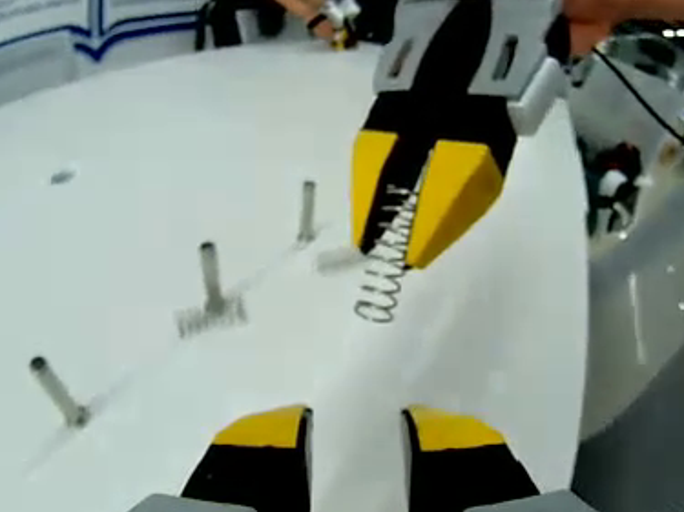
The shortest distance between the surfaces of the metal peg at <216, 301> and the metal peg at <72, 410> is 11.7 cm.
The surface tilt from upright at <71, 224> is 90 degrees.
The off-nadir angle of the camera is 52 degrees.
